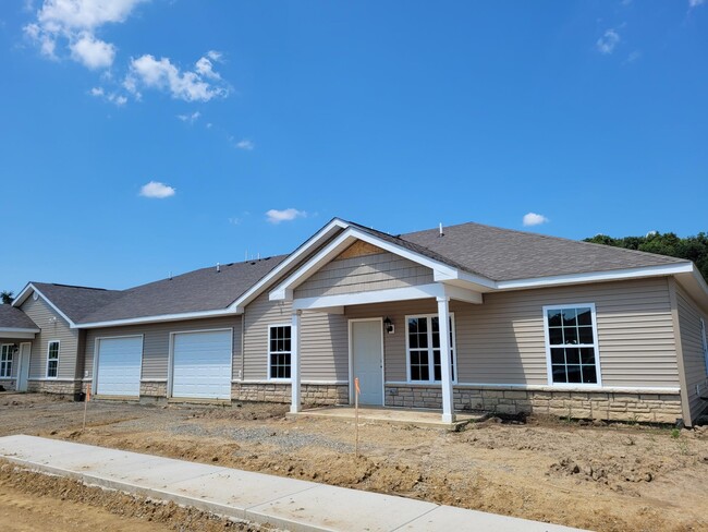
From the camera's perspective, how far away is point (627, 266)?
9719 millimetres

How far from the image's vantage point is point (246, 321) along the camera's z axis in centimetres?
1572

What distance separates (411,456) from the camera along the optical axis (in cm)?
755

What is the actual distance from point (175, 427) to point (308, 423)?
3.02 meters

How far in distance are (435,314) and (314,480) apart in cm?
656

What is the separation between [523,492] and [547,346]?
5798mm

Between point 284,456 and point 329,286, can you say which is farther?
point 329,286

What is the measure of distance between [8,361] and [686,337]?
28437 mm

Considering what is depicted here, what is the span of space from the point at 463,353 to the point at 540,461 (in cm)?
480

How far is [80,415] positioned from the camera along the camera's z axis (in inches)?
566

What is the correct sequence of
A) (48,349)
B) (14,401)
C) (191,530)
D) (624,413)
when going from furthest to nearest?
1. (48,349)
2. (14,401)
3. (624,413)
4. (191,530)

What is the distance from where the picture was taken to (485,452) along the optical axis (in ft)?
25.1

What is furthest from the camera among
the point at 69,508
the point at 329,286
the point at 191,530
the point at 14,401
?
the point at 14,401

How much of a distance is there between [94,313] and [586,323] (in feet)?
65.1

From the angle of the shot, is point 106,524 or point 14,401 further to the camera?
point 14,401

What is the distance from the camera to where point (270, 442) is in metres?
9.09

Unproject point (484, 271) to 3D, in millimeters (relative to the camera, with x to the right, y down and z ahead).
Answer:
(3034, 140, 11578)

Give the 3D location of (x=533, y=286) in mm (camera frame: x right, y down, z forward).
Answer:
(3855, 434, 10688)

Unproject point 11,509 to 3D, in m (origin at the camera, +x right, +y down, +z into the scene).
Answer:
(-3.96, 2.81, 5.74)

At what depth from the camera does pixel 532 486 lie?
223 inches

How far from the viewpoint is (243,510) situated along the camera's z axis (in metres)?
4.90

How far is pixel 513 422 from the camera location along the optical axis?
10203mm

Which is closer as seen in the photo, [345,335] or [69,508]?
[69,508]
